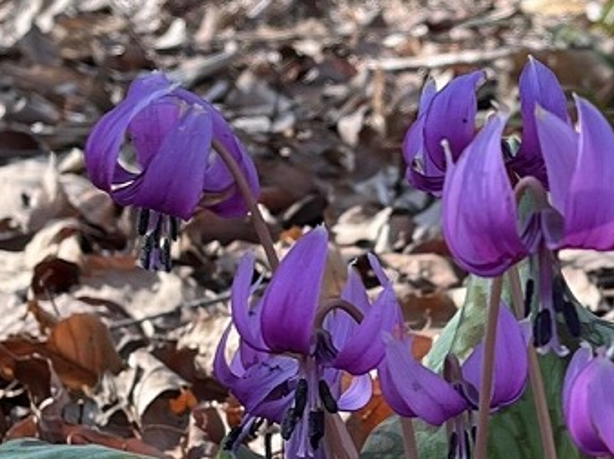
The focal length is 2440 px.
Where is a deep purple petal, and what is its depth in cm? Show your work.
Pixel: (481, 206)
Endpoints: (483, 126), (483, 275)
Apparent span = 275 - 126 = 149 px
True span: about 2.9 cm
Distance = focal length * true span / apparent span = 2440 * 2.9 / 149 = 47.5 cm
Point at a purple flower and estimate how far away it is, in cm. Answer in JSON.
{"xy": [303, 352], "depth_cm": 53.2}
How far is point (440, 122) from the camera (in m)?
0.55
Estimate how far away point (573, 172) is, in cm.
47.5
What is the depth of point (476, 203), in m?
0.47
